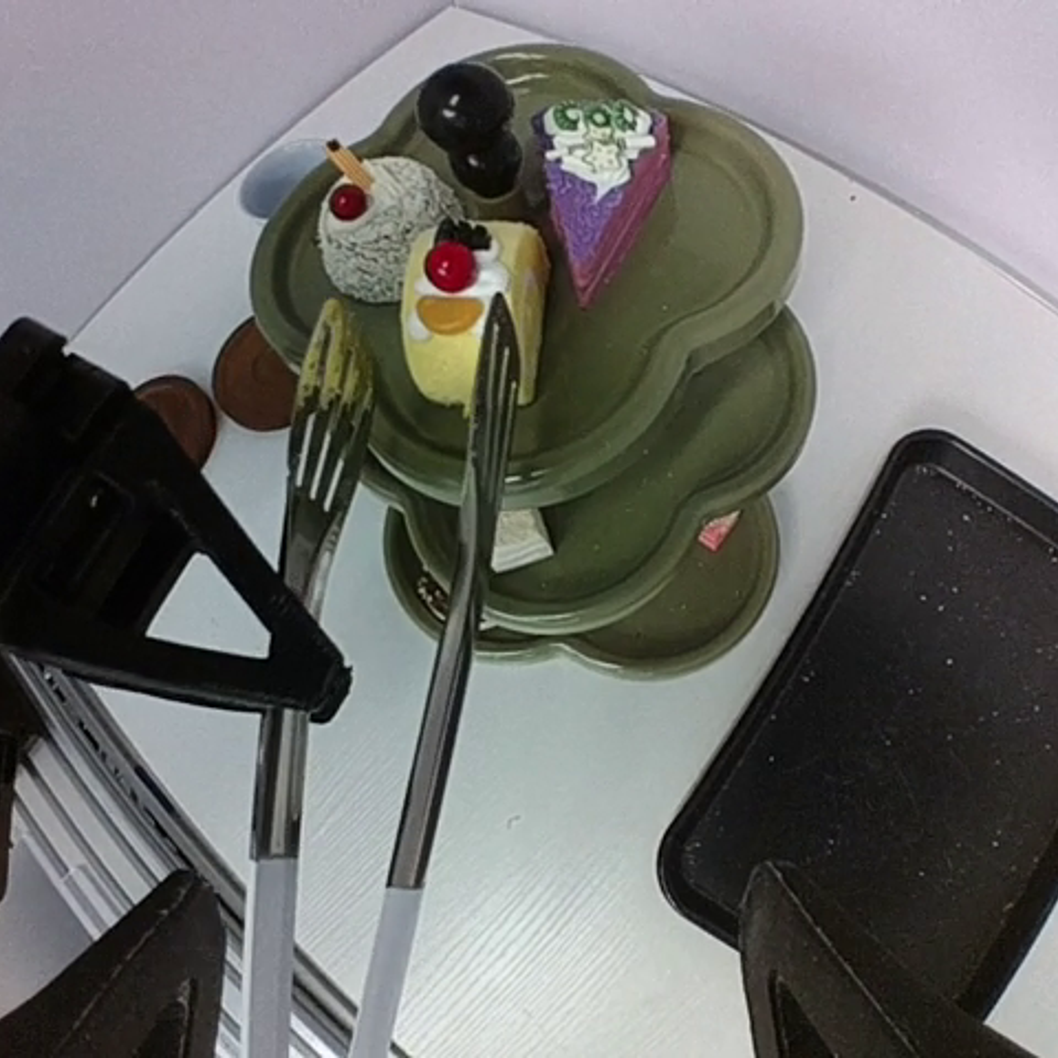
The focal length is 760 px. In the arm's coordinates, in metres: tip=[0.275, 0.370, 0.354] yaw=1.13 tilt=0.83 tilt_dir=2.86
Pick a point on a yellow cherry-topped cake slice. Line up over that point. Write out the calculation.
Yellow cherry-topped cake slice: pixel (459, 318)
Going straight down, the gripper lands at: (596, 824)
Offset right in the picture ≈ -0.016 m
Offset up in the picture ≈ 0.141 m
Picture right, in the arm's axes = (cos(yaw), sin(yaw)) = (cos(1.13), sin(1.13)) = (0.427, 0.904)
Picture up, in the arm's axes = (-sin(yaw), cos(yaw)) = (-0.904, 0.427)
Move = offset right * picture right + offset up * picture up = -0.016 * (0.427, 0.904) + 0.141 * (-0.904, 0.427) = (-0.134, 0.046) m
Target = tip + move = (0.275, 0.370) + (-0.134, 0.046) = (0.141, 0.416) m
Length of the move = sqrt((-0.134)^2 + 0.046^2) = 0.142 m
Lined up already (within 0.02 m)? 0.142 >= 0.02, so no
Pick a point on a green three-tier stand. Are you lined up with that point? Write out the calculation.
Green three-tier stand: pixel (726, 241)
Going straight down, the gripper lands at: (596, 824)
Offset right in the picture ≈ 0.070 m
Offset up in the picture ≈ 0.190 m
Picture right, in the arm's axes = (cos(yaw), sin(yaw)) = (cos(1.13), sin(1.13)) = (0.427, 0.904)
Picture up, in the arm's axes = (-sin(yaw), cos(yaw)) = (-0.904, 0.427)
Move = offset right * picture right + offset up * picture up = 0.070 * (0.427, 0.904) + 0.190 * (-0.904, 0.427) = (-0.142, 0.144) m
Target = tip + move = (0.275, 0.370) + (-0.142, 0.144) = (0.133, 0.514) m
Length of the move = sqrt((-0.142)^2 + 0.144^2) = 0.202 m
Lined up (within 0.02 m)? 0.202 >= 0.02, so no
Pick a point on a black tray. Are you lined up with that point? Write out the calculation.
Black tray: pixel (944, 662)
Going straight down, the gripper lands at: (596, 824)
Offset right in the picture ≈ 0.226 m
Offset up in the picture ≈ 0.076 m
Picture right, in the arm's axes = (cos(yaw), sin(yaw)) = (cos(1.13), sin(1.13)) = (0.427, 0.904)
Picture up, in the arm's axes = (-sin(yaw), cos(yaw)) = (-0.904, 0.427)
Move = offset right * picture right + offset up * picture up = 0.226 * (0.427, 0.904) + 0.076 * (-0.904, 0.427) = (0.028, 0.237) m
Target = tip + move = (0.275, 0.370) + (0.028, 0.237) = (0.303, 0.607) m
Length of the move = sqrt(0.028^2 + 0.237^2) = 0.239 m
Lined up (within 0.02 m)? 0.239 >= 0.02, so no
